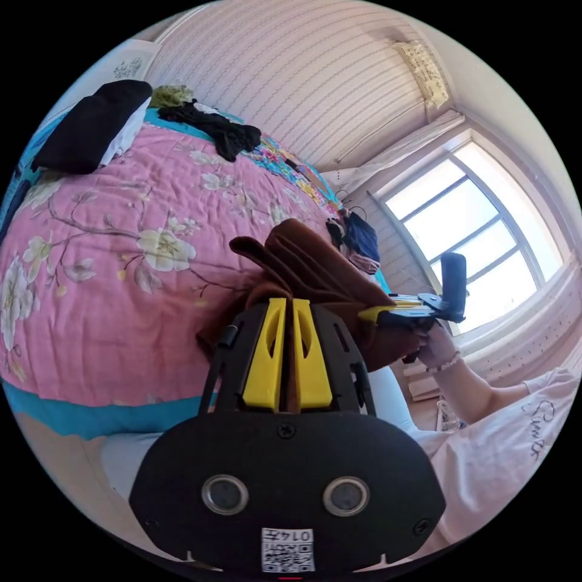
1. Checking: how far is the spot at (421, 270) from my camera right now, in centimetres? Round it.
137 centimetres.
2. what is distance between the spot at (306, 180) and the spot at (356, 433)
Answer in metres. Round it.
1.32 metres.
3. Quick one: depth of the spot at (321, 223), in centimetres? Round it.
75 centimetres.
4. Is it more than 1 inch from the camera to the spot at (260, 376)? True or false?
True.
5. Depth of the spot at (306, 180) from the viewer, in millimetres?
1037 millimetres.
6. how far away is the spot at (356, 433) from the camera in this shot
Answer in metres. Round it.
0.04 metres.
